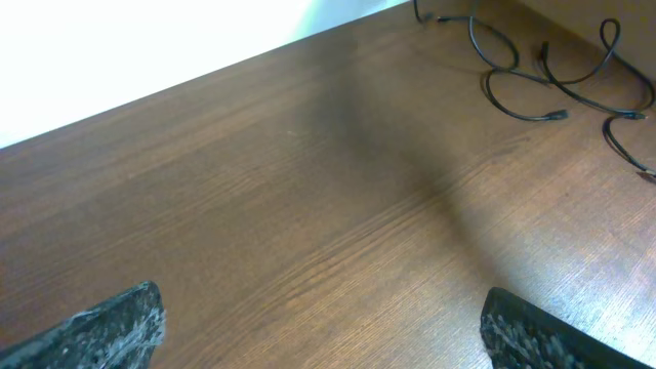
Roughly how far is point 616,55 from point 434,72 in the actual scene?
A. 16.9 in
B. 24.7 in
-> A
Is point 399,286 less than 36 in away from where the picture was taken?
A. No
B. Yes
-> B
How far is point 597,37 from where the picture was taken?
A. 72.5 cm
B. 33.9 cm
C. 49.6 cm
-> A
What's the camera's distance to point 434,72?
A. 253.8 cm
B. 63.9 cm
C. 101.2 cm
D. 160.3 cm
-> B
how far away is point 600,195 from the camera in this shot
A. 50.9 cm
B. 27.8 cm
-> A
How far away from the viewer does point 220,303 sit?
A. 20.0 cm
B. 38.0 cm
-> B
